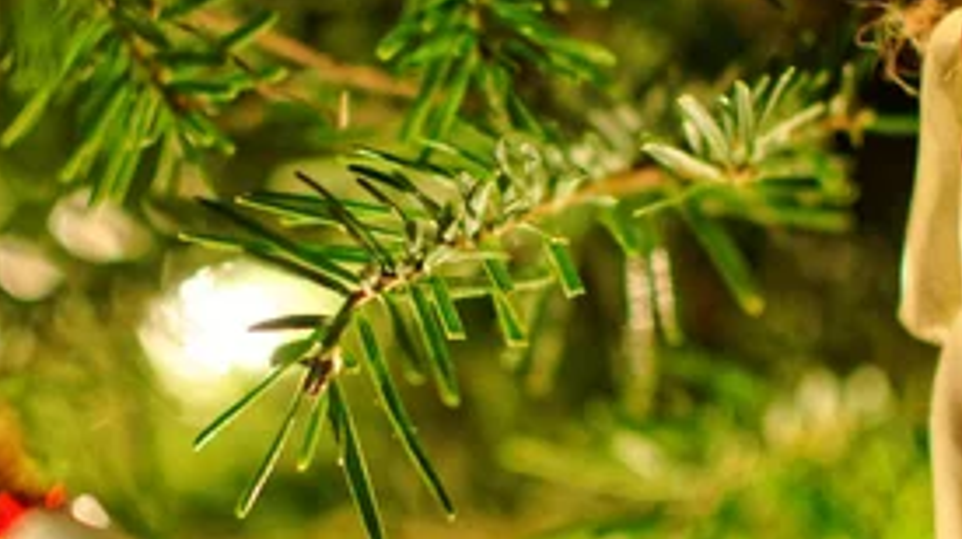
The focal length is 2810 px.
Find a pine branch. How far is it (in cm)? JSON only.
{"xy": [484, 236], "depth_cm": 31.5}
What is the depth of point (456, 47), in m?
0.361
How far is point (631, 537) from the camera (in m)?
0.423
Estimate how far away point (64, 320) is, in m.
0.445
